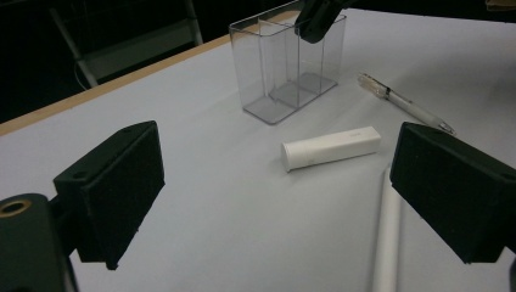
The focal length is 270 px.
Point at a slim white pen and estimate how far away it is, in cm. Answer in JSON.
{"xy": [387, 241], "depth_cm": 17.4}
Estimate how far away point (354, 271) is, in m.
0.17
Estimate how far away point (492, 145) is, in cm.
24.0
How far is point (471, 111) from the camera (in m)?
0.28
